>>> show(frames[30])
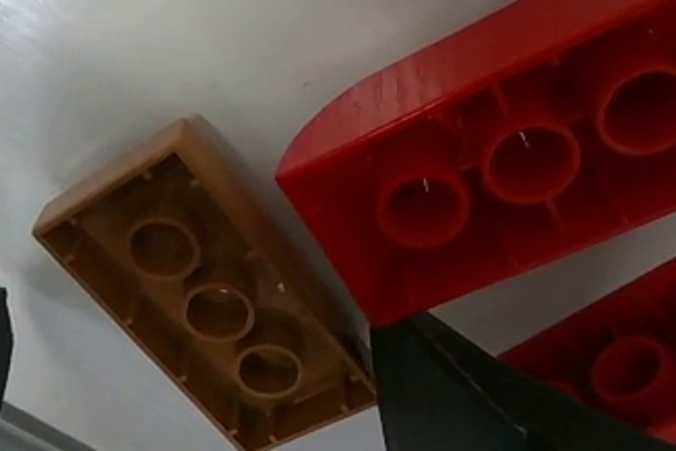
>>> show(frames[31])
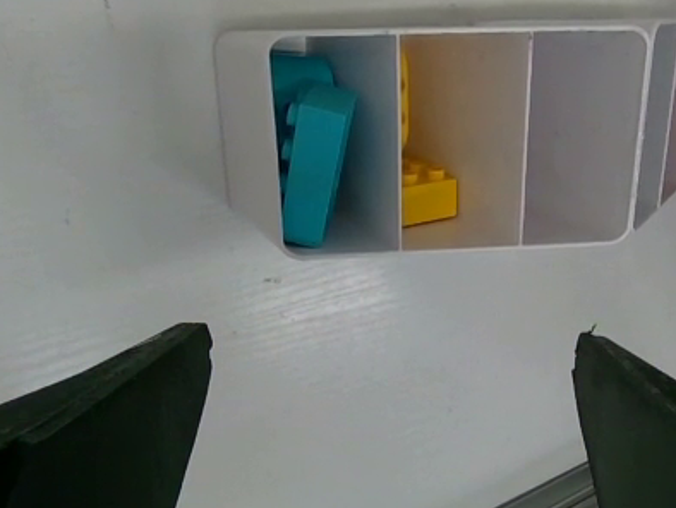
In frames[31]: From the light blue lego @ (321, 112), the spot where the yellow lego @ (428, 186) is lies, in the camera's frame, 4.3 centimetres to the right, 2.2 centimetres down and 5.8 centimetres forward.
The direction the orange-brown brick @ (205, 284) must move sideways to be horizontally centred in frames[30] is right.
